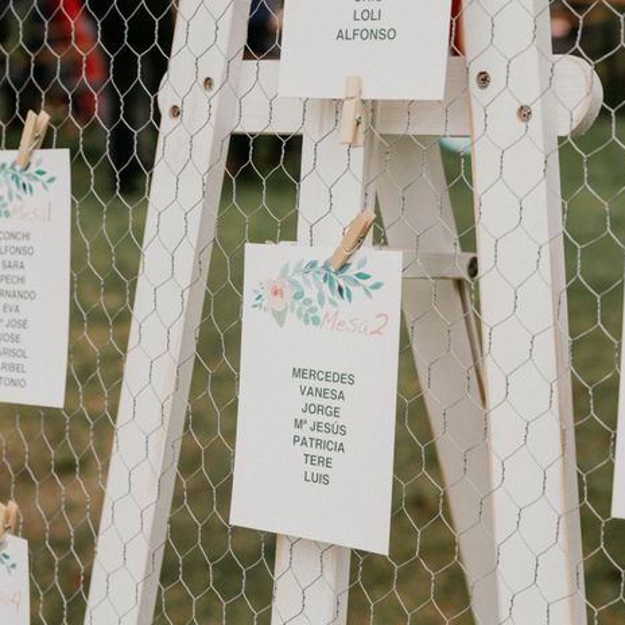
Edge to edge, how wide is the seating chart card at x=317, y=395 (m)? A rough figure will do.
approx. 0.10 m
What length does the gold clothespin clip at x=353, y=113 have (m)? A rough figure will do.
approx. 0.04 m
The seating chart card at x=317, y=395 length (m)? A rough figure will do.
approx. 0.18 m
